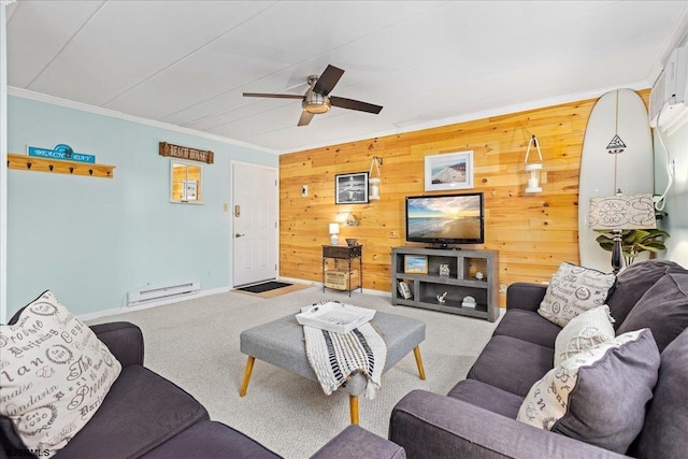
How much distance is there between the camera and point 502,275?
3.89m

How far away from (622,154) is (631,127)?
0.25 m

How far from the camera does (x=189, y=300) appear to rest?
14.9 ft

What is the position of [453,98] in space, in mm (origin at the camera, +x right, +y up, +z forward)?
(1158, 1392, 3533)

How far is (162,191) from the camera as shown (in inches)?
172

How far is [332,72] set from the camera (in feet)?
8.11

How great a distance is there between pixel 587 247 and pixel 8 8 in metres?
4.99

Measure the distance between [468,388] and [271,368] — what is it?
1.57 m

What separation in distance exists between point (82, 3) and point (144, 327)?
110 inches

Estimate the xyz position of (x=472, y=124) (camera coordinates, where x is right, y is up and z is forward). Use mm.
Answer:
(1562, 1281, 4047)

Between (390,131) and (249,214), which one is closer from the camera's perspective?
(390,131)

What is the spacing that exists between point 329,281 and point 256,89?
286cm

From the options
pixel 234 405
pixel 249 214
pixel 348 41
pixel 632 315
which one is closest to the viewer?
pixel 632 315

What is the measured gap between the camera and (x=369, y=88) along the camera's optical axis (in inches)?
128

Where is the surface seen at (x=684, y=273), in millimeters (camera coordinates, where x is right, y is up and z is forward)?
(1600, -207, 1565)

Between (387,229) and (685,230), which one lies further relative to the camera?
(387,229)

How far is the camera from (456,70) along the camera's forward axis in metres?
2.89

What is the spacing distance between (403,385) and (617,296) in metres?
1.35

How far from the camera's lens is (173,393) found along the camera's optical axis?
1271mm

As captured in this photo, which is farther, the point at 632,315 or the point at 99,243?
the point at 99,243

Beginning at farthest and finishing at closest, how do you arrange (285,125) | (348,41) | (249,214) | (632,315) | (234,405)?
(249,214)
(285,125)
(348,41)
(234,405)
(632,315)

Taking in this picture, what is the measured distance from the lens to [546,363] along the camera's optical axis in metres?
1.52

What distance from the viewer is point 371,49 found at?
255 cm
